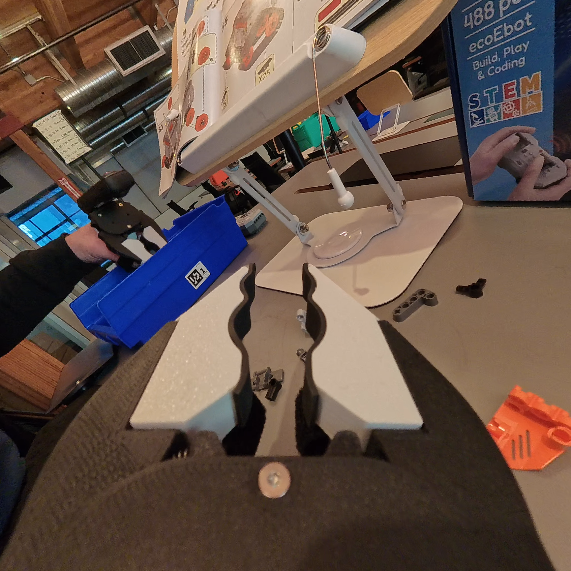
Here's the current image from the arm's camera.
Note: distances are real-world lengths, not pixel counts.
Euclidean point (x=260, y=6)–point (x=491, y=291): 27.3 centimetres
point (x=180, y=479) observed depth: 4.8 centimetres
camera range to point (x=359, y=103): 287.3 centimetres
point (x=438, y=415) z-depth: 6.5 centimetres
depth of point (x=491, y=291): 18.7 centimetres
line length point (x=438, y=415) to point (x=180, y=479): 5.8 centimetres
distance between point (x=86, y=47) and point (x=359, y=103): 397.2 centimetres
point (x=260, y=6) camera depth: 21.7 centimetres
